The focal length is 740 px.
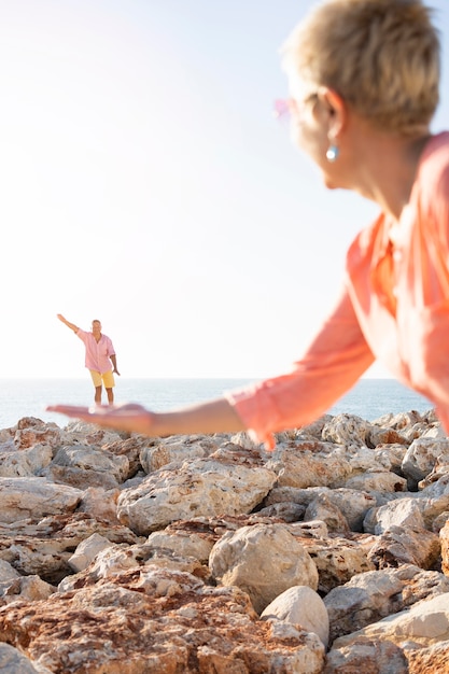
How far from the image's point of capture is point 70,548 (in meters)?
4.59

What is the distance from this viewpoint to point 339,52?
4.00 feet

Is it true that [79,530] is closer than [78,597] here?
No

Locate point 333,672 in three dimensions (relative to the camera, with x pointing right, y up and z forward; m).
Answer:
(0.41, -1.25, 2.75)

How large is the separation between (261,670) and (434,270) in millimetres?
1911

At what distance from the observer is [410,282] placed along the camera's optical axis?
1.29m

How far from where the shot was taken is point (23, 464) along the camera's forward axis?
7.12m

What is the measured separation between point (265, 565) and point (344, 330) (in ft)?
7.46

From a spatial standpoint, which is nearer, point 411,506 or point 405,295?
point 405,295

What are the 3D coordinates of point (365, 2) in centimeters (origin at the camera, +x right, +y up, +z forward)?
(24, 56, 124)

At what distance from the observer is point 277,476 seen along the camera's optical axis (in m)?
6.07

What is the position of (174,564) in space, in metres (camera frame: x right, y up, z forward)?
(-0.24, -1.11, 3.59)

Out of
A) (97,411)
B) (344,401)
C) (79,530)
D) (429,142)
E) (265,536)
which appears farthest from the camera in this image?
(344,401)

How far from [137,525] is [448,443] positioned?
340cm

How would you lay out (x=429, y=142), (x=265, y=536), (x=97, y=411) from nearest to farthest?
(x=429, y=142) < (x=97, y=411) < (x=265, y=536)

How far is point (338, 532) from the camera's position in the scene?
493 centimetres

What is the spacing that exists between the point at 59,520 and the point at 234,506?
1.21m

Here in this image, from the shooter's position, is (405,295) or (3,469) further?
(3,469)

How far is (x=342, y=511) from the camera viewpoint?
544 centimetres

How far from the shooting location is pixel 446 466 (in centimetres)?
620

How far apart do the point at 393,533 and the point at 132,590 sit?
1861mm

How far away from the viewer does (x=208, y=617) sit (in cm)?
288

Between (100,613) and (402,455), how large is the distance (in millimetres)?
5273
